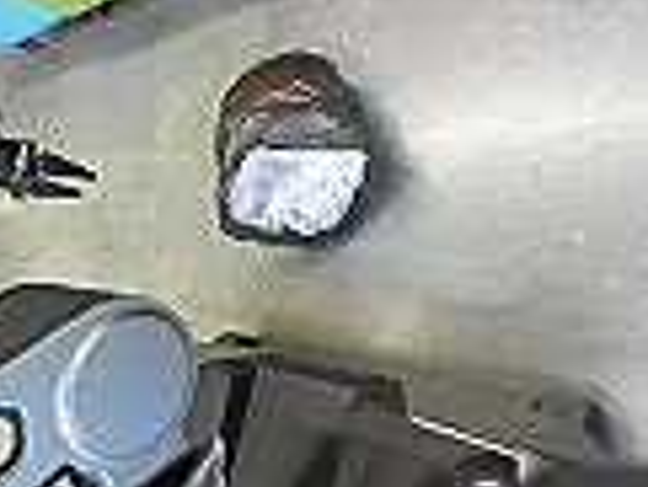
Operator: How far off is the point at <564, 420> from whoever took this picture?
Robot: 55.9 cm
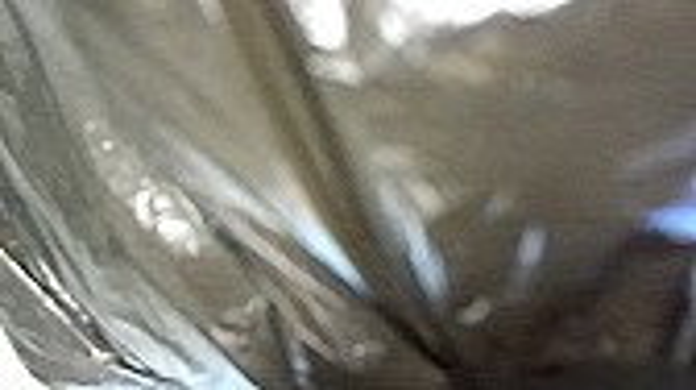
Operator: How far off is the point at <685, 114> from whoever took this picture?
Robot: 6.3 cm
